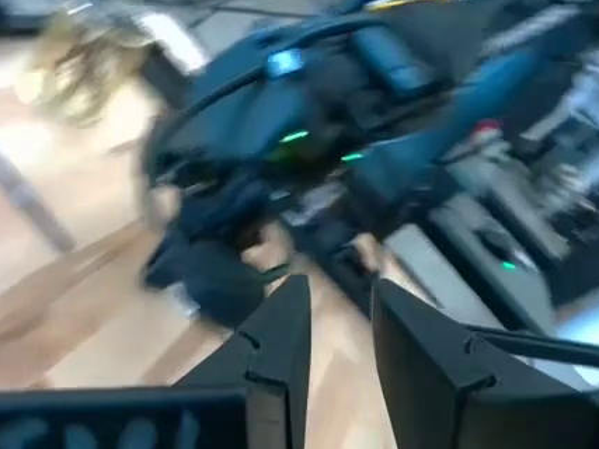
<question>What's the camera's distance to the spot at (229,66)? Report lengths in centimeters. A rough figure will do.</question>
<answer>24 cm</answer>
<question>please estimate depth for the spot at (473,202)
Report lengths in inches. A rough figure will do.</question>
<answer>41 in</answer>
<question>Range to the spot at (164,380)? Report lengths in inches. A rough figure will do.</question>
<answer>13 in</answer>
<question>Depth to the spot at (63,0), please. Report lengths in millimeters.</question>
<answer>370 mm</answer>
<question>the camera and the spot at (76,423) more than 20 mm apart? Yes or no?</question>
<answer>yes</answer>
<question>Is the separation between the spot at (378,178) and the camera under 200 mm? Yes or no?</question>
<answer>no</answer>
